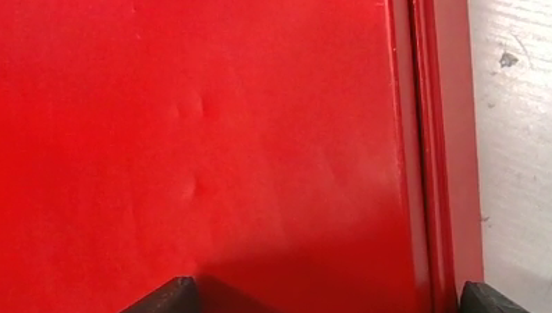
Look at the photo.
Compared with point x=455, y=35, point x=551, y=155 is farther from the lens by 2.9 centimetres.
The distance between the lens and point x=86, y=256 is 16.8 centimetres.
In this image, the depth of point x=209, y=203 is roughly 14.7 centimetres.
The range from the camera to point x=132, y=88 is 15.6 centimetres.
Between point x=132, y=88 and point x=209, y=203, the distance is 3.5 centimetres.
